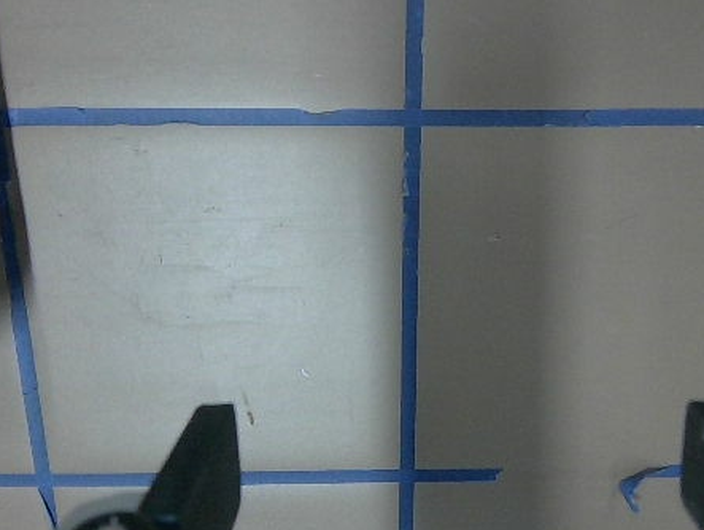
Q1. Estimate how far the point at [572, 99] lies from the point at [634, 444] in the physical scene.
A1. approximately 9.2 in

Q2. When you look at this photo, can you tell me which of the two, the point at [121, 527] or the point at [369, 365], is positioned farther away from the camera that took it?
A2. the point at [369, 365]

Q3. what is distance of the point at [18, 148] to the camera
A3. approximately 17.2 in

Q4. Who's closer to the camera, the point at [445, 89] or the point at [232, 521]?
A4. the point at [232, 521]

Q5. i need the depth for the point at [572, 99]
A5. approximately 16.4 in

